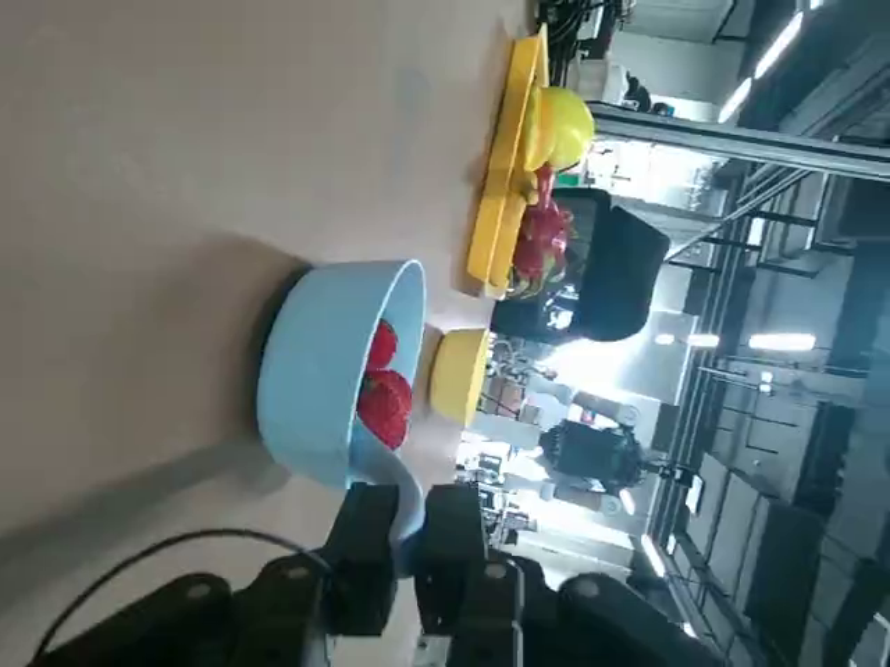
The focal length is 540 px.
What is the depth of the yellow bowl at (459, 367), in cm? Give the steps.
Actual span ≈ 10.0 cm
Opposite edges: (452, 419), (463, 329)
Apparent span = √((463 - 452)² + (419 - 329)²) = 91 px
Depth = focal length × actual span / apparent span = 540 × 10.0 / 91 = 59.3 cm
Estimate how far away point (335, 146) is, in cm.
25.5
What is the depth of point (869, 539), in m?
3.788
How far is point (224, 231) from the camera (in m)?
0.188
